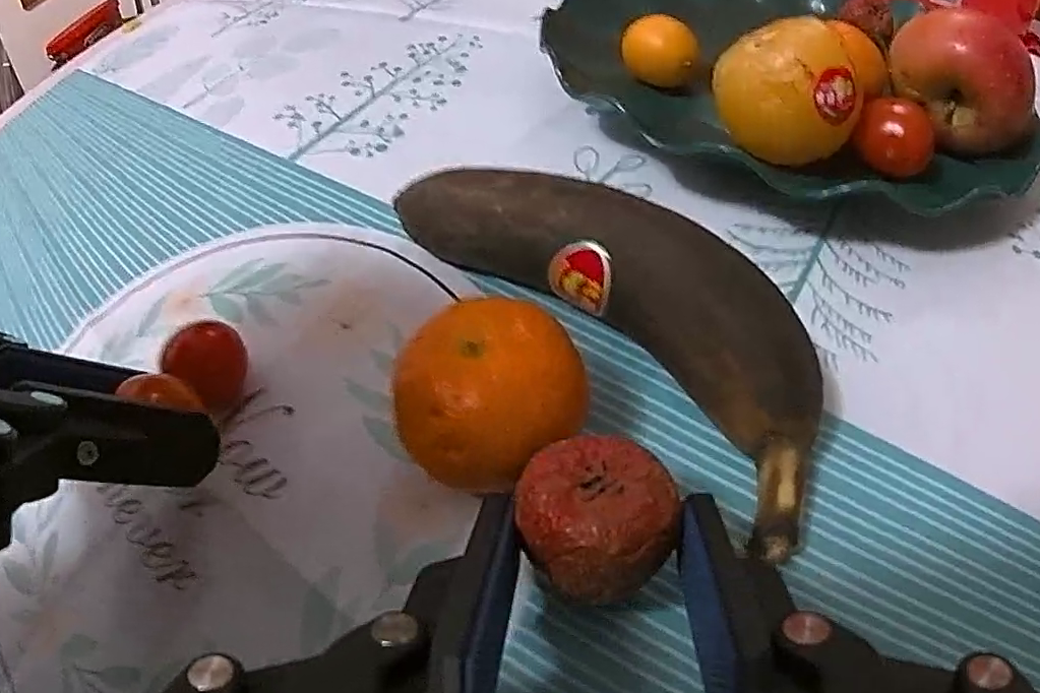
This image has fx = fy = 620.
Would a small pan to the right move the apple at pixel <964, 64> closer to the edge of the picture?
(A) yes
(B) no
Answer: (B) no
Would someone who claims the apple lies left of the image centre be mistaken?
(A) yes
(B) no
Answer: (A) yes
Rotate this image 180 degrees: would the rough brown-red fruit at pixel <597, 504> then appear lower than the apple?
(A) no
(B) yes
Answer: (A) no
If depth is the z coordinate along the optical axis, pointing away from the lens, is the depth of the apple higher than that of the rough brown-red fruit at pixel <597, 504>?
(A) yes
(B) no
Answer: (A) yes
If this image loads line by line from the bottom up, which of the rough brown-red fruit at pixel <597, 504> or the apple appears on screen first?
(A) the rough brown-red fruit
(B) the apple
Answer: (A) the rough brown-red fruit
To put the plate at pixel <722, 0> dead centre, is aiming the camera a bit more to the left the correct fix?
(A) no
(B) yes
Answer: (A) no
